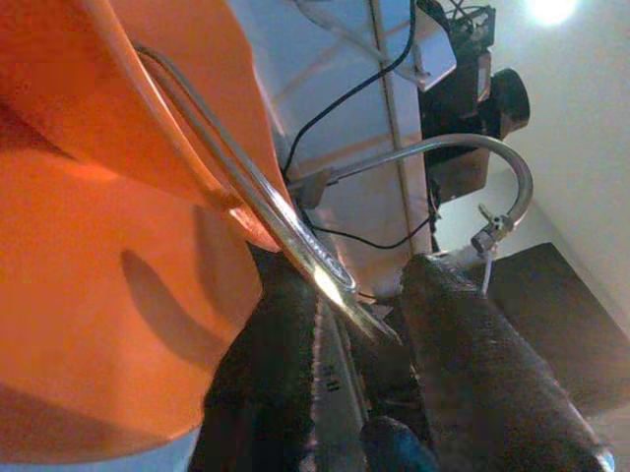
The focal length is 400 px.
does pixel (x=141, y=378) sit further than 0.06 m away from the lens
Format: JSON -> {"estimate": true}
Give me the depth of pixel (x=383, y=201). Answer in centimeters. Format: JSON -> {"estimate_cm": 73.5}
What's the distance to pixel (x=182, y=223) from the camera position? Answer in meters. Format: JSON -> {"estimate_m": 0.182}
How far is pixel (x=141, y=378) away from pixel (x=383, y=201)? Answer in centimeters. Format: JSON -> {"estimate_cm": 64.3}
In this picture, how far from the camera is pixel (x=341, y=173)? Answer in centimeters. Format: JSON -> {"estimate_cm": 64.2}
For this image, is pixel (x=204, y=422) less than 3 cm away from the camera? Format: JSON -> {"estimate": false}
